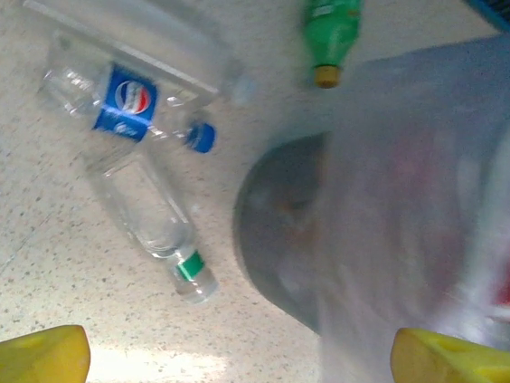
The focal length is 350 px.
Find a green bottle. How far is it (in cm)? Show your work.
Location: (331, 29)
Endpoints: (306, 40), (351, 45)
Size in the image = √((351 − 306)² + (45 − 40)²) = 45 px
Actual size ≈ 5.1 cm
Depth = focal length × actual size ÷ size in the image = 350 × 5.1 ÷ 45 = 39.7 cm
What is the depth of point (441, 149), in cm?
15.4
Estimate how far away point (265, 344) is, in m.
0.436
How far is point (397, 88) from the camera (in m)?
0.185
